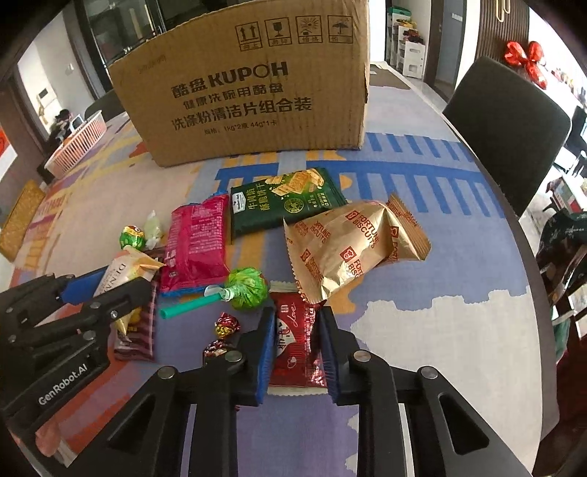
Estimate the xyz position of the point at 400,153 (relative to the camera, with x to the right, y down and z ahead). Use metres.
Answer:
(0.102, -0.098, 0.191)

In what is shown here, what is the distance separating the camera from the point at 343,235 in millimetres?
111

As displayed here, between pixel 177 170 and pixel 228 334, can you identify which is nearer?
pixel 228 334

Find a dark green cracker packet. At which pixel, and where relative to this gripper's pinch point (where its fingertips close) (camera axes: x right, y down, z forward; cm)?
(284, 202), offset (-1.0, -7.2, 2.8)

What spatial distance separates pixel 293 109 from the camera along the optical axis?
15.9 centimetres

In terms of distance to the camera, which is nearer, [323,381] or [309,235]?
[323,381]

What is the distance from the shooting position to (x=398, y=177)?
0.572ft

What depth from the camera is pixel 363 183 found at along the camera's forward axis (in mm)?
174

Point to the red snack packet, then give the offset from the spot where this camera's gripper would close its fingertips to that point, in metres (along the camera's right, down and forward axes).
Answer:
(295, 341), offset (-0.002, 0.007, -0.023)

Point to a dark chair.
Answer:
[514,121]

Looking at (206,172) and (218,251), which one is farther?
(206,172)

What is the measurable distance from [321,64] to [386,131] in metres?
0.123

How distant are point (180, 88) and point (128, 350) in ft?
0.680

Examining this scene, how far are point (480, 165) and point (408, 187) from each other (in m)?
0.122

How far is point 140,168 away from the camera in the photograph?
23.7 cm

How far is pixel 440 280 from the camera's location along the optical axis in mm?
127

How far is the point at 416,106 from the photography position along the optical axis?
0.249 m

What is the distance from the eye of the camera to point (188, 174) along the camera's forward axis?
0.208m

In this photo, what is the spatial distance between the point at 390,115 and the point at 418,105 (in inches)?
3.26

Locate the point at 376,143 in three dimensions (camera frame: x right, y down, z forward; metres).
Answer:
(0.080, -0.111, 0.201)
